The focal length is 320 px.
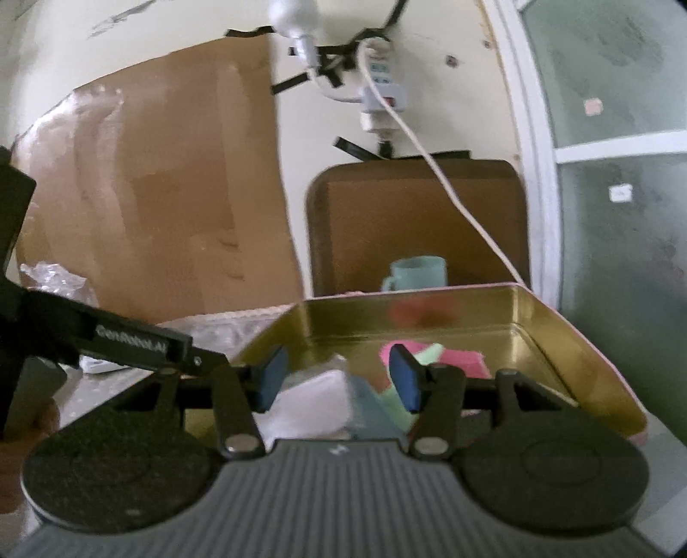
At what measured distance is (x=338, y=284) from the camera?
475mm

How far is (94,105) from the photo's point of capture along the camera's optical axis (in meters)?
0.396

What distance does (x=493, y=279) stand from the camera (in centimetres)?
46.5

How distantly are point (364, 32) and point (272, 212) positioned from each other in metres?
0.320

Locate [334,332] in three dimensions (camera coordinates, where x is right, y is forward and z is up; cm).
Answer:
(-0.3, 42.0, -6.7)

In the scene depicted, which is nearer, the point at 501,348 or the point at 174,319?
the point at 501,348

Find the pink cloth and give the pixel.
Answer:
(455, 356)

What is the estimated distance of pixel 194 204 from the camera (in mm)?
461

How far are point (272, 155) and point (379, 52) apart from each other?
0.734 ft

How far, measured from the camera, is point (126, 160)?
1.414 feet

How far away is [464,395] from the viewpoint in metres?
0.084

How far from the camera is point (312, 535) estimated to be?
36 mm

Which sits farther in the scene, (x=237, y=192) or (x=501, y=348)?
(x=237, y=192)

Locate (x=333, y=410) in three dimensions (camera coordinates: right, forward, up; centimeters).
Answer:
(-0.2, 19.1, -8.2)

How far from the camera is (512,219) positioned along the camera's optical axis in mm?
449

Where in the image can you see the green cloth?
(397, 408)

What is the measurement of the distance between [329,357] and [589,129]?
45.4 cm

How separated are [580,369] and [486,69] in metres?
0.487

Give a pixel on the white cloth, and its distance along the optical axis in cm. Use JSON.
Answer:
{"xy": [314, 399], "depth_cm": 21.1}
